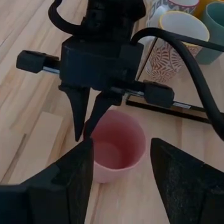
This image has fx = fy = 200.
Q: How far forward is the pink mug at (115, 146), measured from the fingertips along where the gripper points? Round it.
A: Still 20cm.
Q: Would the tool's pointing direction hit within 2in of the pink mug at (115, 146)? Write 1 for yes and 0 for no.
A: 0
